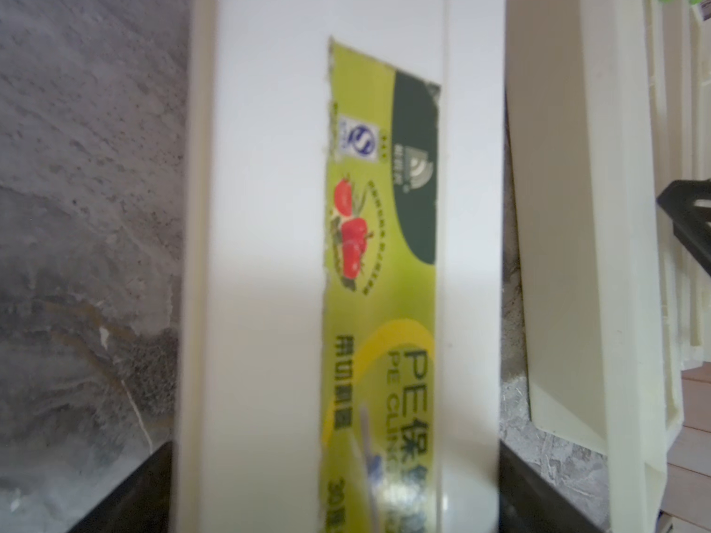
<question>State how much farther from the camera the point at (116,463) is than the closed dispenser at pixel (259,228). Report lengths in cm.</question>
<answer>About 4.7 centimeters</answer>
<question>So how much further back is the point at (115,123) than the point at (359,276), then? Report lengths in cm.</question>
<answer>About 4.2 centimeters</answer>
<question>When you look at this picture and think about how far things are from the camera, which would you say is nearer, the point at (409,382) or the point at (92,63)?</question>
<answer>The point at (409,382)</answer>
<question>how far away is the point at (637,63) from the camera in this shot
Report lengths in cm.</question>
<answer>About 16.1 centimeters</answer>
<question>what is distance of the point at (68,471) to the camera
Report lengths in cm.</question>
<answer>About 9.9 centimeters</answer>
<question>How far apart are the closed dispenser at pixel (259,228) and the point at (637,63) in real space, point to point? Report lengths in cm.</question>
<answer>About 19.9 centimeters</answer>
